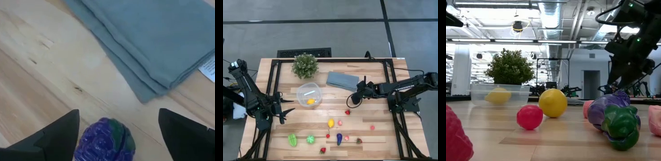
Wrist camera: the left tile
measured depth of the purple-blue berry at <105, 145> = 12.6 centimetres.
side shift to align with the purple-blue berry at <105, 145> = Left by 1.0 centimetres.
